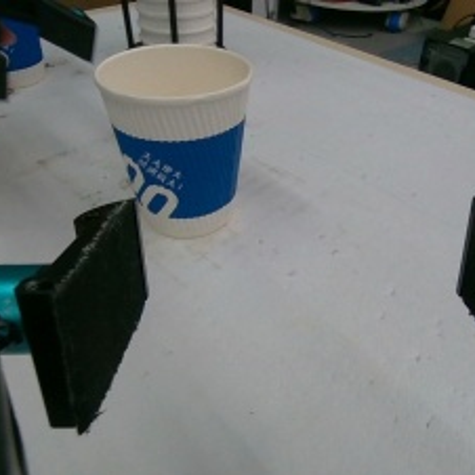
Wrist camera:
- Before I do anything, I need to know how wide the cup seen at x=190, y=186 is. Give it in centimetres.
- I'd estimate 6.4 centimetres.
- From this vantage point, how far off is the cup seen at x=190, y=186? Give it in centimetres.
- The cup seen at x=190, y=186 sits about 24.6 centimetres away.
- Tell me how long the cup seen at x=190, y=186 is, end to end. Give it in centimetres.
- It's 11.0 centimetres long.
